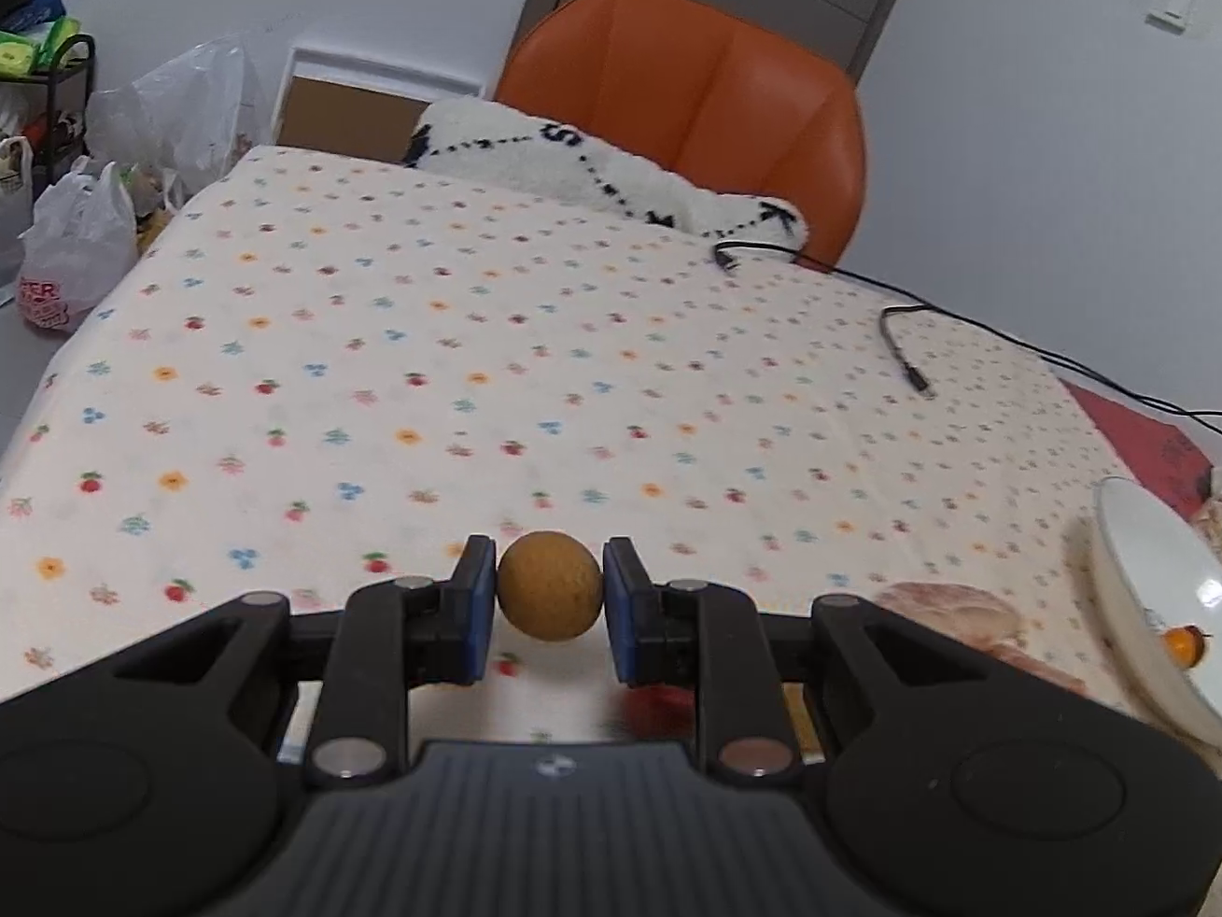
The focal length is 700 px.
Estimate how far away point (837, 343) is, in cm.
42.0
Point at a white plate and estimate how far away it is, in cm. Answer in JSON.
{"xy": [1144, 559], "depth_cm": 31.3}
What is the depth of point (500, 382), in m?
0.272
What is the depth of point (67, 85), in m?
1.175
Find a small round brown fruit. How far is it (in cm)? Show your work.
Location: (547, 572)
Edges: (549, 531), (549, 641)
Size in pixels = 641 - 531 = 110 px
True size ≈ 2.4 cm
Distance from the camera = focal length * true size / size in pixels = 700 * 2.4 / 110 = 15.3 cm
